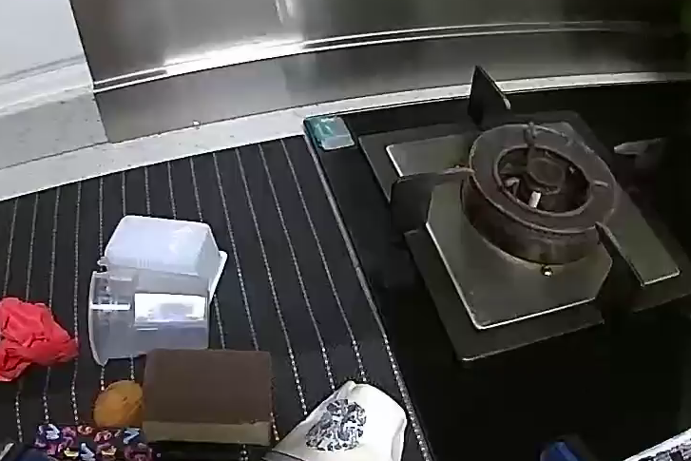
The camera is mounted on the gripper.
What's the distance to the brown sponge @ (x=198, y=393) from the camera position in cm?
30.9 cm
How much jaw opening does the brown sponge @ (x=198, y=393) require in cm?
6.8 cm
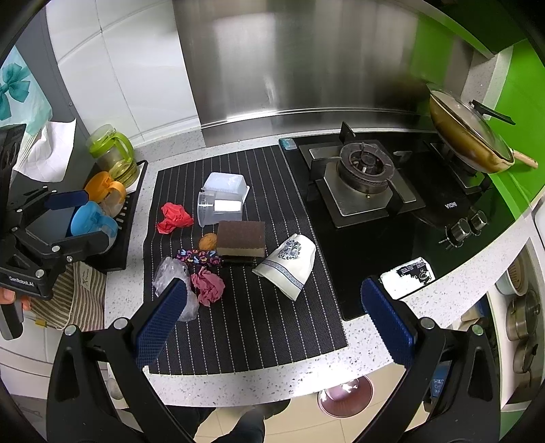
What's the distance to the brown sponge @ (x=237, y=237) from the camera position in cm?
29.7 cm
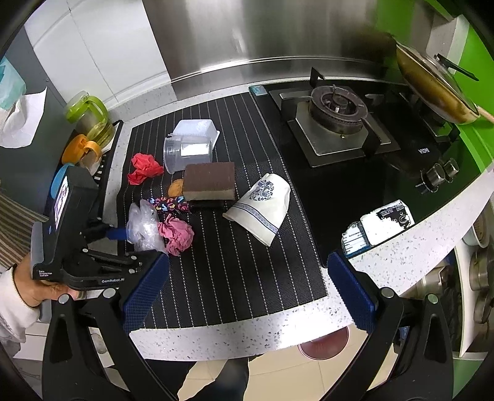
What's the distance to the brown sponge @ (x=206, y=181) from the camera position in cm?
24.6 cm
